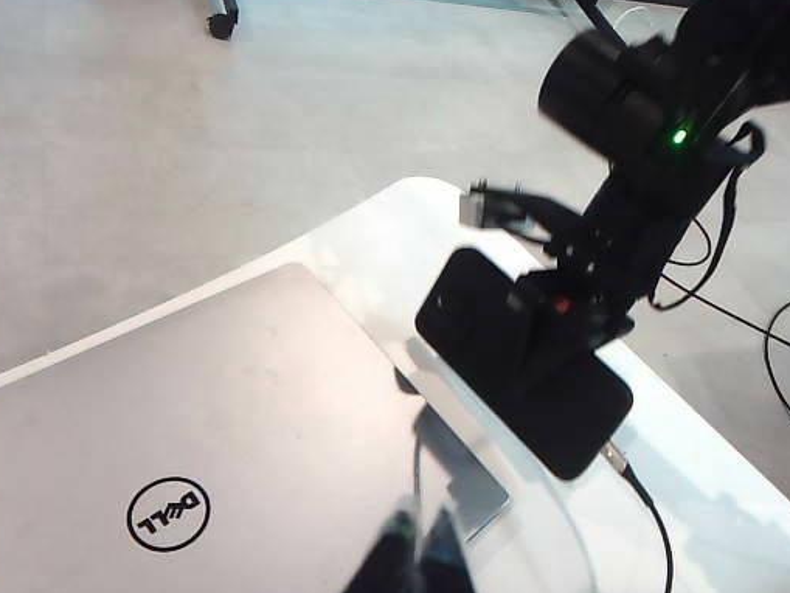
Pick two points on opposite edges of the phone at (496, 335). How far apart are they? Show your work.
Physical span ≈ 15.7 cm
Edges: (438, 277), (604, 443)
Span in the image = √((604 - 438)² + (443 - 277)²) = 235 px
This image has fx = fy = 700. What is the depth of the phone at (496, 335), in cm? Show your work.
Distance from the camera = focal length · physical span / span in the image = 700 · 15.7 / 235 = 46.8 cm
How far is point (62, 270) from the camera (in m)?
1.239
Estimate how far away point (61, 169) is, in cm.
138.5
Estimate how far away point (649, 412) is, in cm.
55.4
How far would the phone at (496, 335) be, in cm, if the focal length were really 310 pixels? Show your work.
Distance from the camera = focal length · physical span / span in the image = 310 · 15.7 / 235 = 20.7 cm
